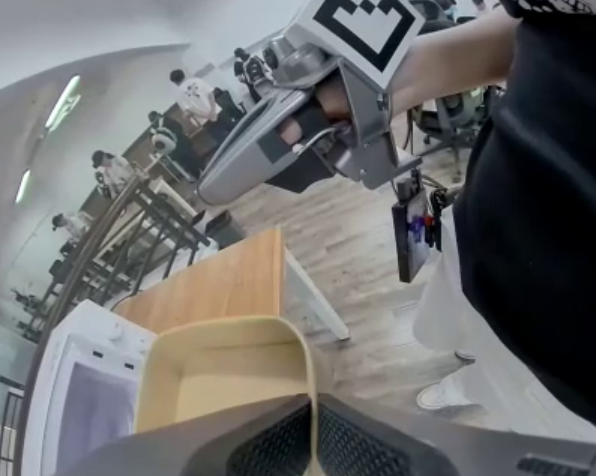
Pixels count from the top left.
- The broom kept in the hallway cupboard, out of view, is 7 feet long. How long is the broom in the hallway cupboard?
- 7 feet
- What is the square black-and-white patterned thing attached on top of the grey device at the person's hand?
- A fiducial marker
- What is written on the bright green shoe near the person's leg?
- The shoe near the person's leg is white, not bright green.
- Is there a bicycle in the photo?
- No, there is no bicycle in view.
- From this vantage point, how far off is the spot at pixel x=446, y=143, in inches?
- From the viewpoint of this photo, the spot at pixel x=446, y=143 is 60.7 in away.
